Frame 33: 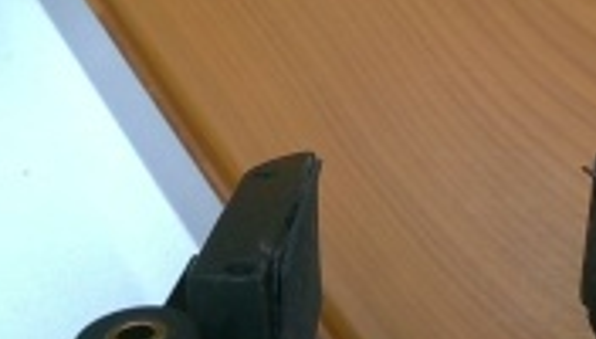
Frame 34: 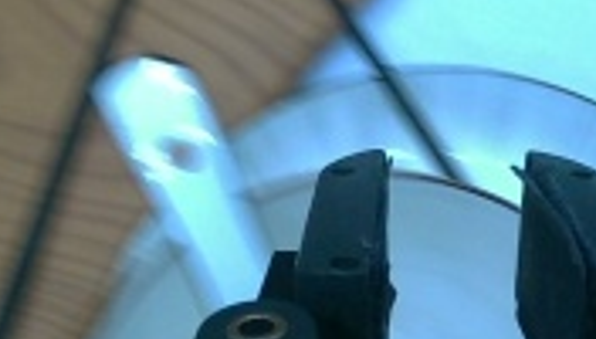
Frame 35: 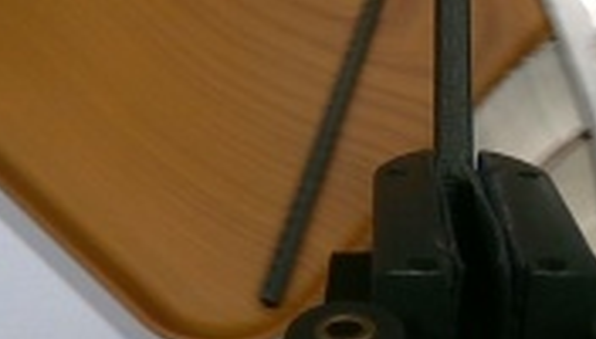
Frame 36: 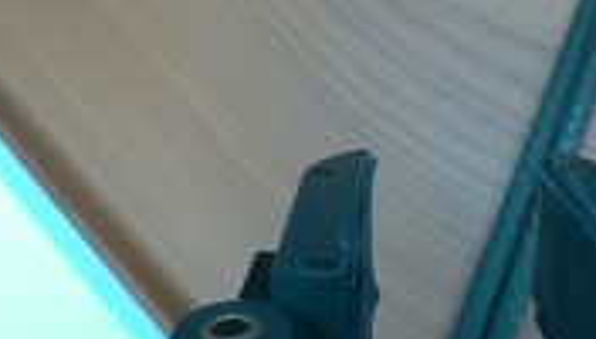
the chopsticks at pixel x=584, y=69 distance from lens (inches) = 6.9
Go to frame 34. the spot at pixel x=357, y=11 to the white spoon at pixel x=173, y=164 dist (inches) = 5.4
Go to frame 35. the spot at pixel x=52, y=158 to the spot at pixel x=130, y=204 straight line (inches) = 1.2
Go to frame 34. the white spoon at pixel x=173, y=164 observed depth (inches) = 5.8
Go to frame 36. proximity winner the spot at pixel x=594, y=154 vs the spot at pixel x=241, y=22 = spot at pixel x=594, y=154
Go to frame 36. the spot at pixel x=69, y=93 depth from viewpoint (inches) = 7.5
